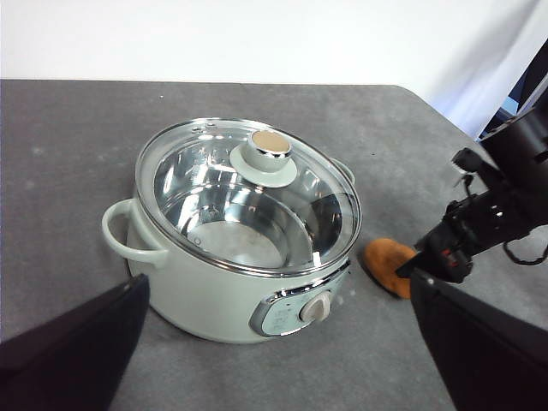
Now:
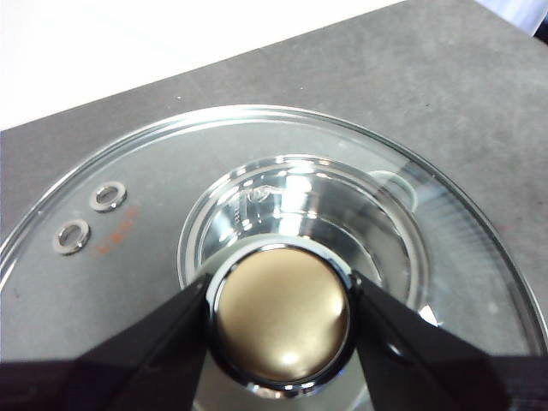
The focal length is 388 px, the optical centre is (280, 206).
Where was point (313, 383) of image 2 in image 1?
moved
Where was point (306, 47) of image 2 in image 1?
[281, 93]
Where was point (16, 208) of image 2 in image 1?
out of view
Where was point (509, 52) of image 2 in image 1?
[443, 136]
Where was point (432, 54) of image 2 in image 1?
[382, 123]
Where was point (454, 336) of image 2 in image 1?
on the gripper
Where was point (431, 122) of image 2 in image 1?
[374, 166]
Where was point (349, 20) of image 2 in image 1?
[319, 86]
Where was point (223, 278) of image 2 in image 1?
moved
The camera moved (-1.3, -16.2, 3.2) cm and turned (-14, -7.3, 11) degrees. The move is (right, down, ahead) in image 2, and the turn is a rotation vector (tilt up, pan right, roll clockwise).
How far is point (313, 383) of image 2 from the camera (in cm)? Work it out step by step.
In image 1: it moved, so can't triangulate
Depth ≈ 9.7 cm
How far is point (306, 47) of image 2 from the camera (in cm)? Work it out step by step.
In image 1: (281, 93)
Lens distortion: small
Without the rotation = (281, 93) rotated by (14, 7.3, -11) degrees = (299, -23)
Shift in y = -23 - 47 = -70 px
Pixels from centre = -23 - 206 = -229 px
Depth = (focal length * move down - pixels from centre * move ahead) / shift = (388 * (-16.2) - (-229) * 3.2) / (-70) = (-6285.6 - (-732.8)) / (-70) = -5552.8 / (-70) = 79.3 cm
